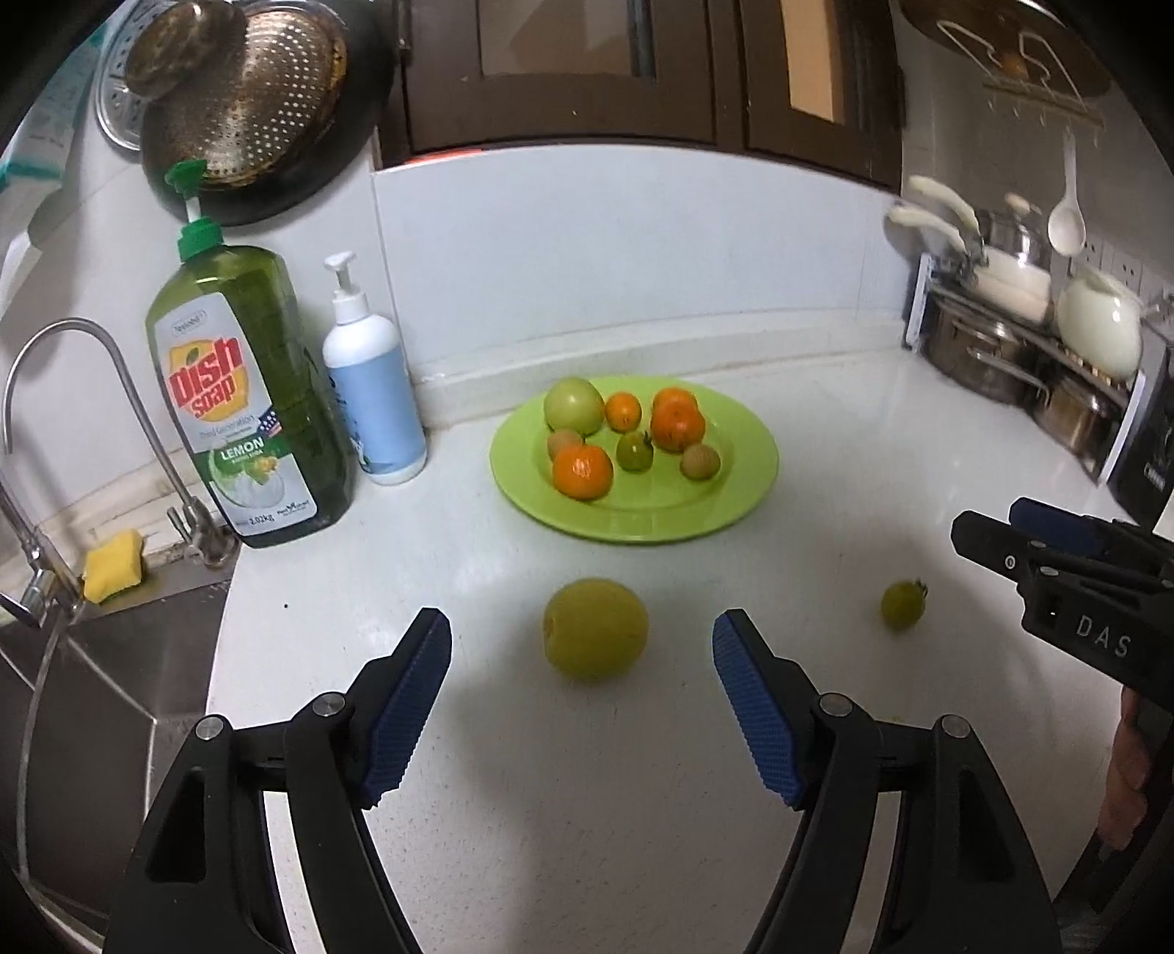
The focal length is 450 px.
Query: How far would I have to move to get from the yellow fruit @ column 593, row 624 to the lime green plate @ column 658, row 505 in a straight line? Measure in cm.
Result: Approximately 13.4cm.
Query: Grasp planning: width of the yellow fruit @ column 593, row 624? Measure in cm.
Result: It's about 4.7cm across.
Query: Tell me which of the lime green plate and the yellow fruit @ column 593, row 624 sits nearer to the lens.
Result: The yellow fruit sits closer.
